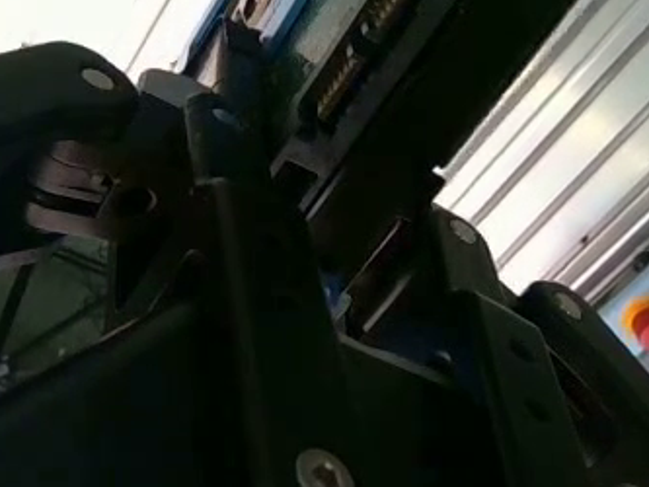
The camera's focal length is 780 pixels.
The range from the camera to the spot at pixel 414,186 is 13 cm.
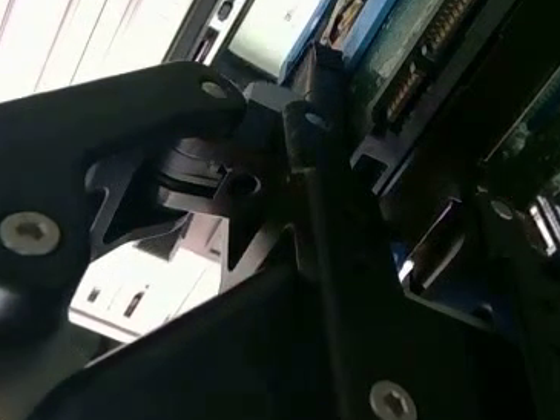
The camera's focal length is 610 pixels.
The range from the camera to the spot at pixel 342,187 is 10 cm.
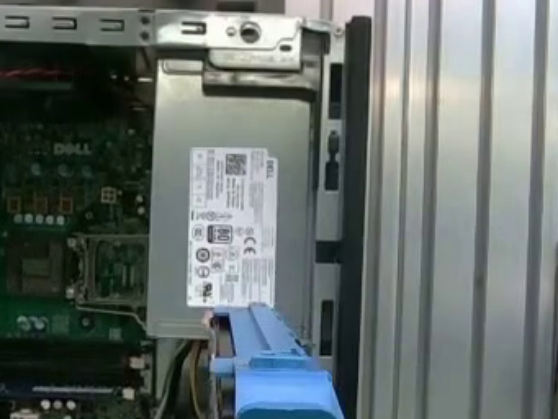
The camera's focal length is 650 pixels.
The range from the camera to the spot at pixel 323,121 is 31 cm.
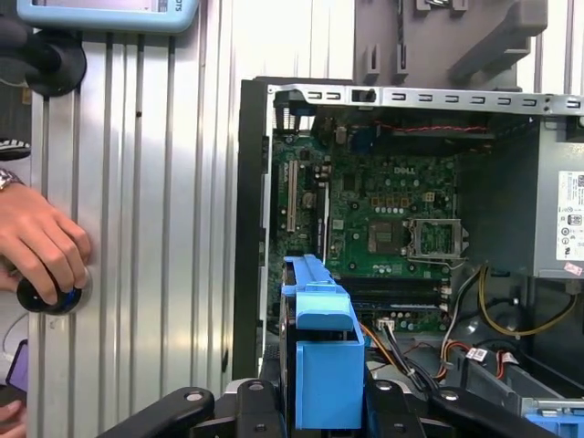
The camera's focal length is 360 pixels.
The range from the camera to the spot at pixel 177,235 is 47 cm.
